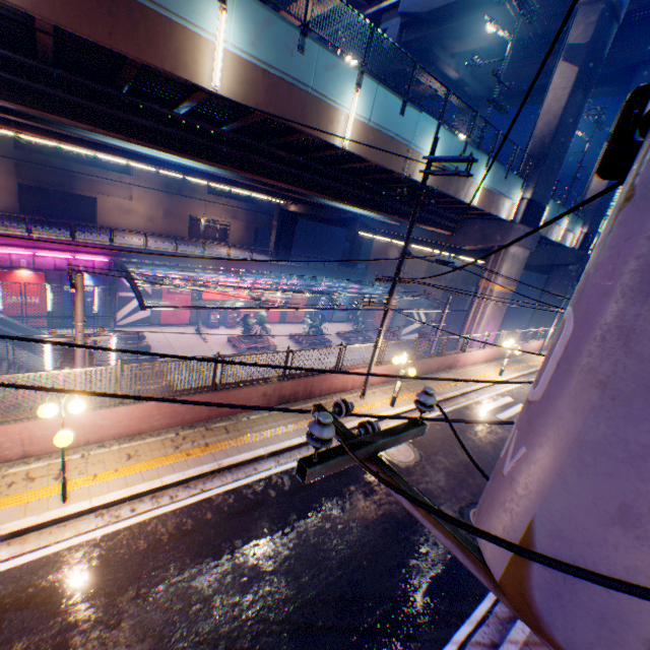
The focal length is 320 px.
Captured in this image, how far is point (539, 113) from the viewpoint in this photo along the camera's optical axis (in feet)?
67.8

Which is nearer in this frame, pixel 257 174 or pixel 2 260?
pixel 257 174

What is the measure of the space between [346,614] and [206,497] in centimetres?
393

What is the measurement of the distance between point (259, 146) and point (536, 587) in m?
15.2

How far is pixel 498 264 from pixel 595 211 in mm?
15692

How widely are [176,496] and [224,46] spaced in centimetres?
1174

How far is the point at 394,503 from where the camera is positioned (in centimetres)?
897

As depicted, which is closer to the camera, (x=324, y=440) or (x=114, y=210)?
(x=324, y=440)

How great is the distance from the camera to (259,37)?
9250 mm

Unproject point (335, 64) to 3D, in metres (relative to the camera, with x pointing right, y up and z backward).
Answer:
(0.36, 8.70, -10.85)

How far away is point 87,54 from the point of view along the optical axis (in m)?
8.77

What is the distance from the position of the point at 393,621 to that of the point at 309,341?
28285mm

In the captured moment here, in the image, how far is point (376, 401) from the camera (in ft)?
45.0

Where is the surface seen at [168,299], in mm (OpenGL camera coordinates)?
(-14681, 2423, -30406)

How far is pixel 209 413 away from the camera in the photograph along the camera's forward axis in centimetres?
1012

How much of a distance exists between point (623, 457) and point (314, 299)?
40.7 metres

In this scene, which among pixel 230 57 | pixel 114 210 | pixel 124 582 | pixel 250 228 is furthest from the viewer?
pixel 250 228

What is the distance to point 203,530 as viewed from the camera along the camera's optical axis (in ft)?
23.2

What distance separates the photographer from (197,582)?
6098mm

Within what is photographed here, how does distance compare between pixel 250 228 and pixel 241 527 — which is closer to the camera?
pixel 241 527

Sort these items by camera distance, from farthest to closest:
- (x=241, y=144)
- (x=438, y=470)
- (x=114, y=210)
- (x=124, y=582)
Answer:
(x=114, y=210), (x=241, y=144), (x=438, y=470), (x=124, y=582)

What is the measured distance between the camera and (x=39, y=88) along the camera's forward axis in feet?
30.1

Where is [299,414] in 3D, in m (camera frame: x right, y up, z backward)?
(-0.92, -3.21, -11.59)
